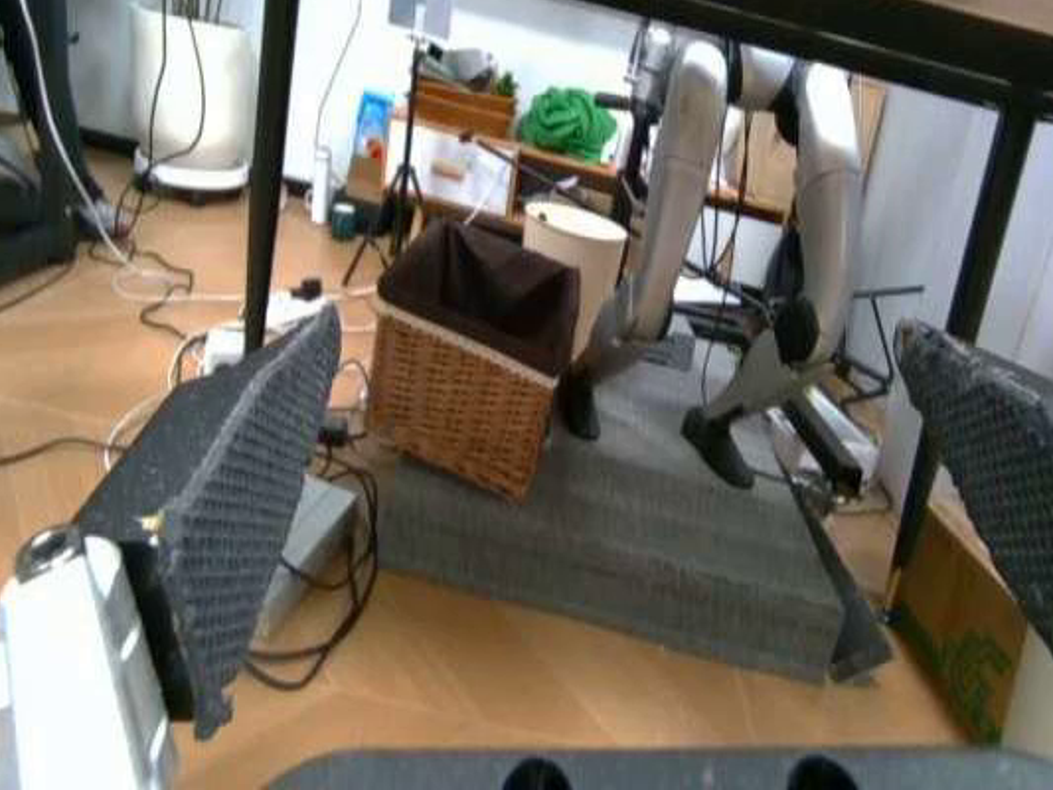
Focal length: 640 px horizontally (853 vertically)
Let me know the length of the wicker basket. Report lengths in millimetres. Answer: 292mm
